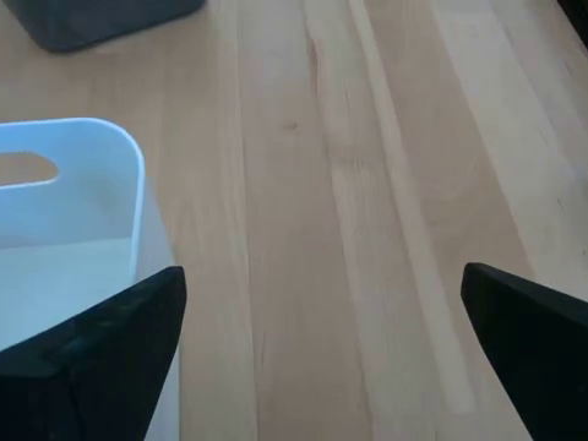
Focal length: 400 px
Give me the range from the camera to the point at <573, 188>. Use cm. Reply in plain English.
Close to 22.6 centimetres.
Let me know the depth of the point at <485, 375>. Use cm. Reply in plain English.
Around 17.8 centimetres.
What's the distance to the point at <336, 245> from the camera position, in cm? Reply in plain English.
That's 20.3 centimetres.
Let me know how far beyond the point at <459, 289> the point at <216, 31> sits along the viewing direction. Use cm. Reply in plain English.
Roughly 17.0 centimetres farther from the camera.
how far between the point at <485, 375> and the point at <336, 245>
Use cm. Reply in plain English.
approx 8.8 centimetres
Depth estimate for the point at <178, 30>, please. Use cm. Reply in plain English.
27.3 centimetres from the camera.
